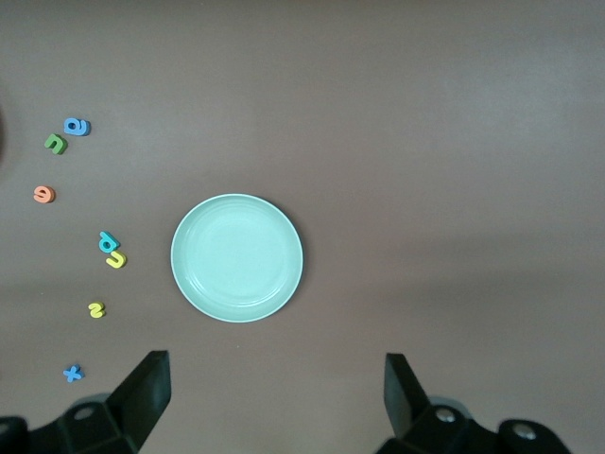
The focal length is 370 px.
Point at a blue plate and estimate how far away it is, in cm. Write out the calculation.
Pixel: (236, 254)
Edges: (171, 258), (302, 258)
Apparent size = 302 - 171 = 131 px
Actual size ≈ 19.7 cm
Depth = focal length · actual size / apparent size = 370 · 19.7 / 131 = 55.6 cm
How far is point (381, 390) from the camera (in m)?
0.602
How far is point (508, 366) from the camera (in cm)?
59.2
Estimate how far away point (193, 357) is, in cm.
60.1
